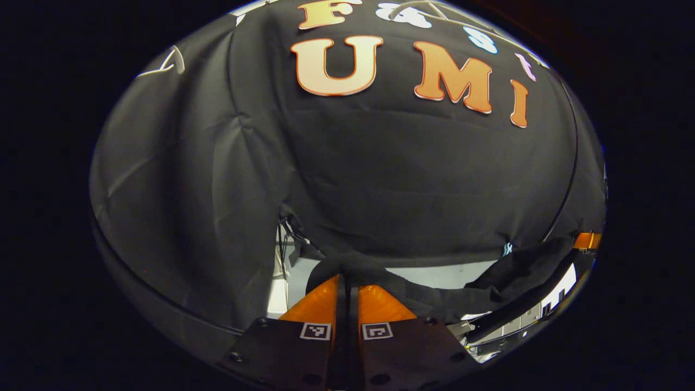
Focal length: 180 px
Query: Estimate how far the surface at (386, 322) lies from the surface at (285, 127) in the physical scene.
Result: 0.772 m.
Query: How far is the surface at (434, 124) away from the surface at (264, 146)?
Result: 0.721 m.
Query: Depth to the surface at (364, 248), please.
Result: 1.077 m.
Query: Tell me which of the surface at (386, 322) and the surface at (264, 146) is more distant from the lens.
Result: The surface at (264, 146).
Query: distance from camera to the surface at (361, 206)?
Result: 0.865 m.
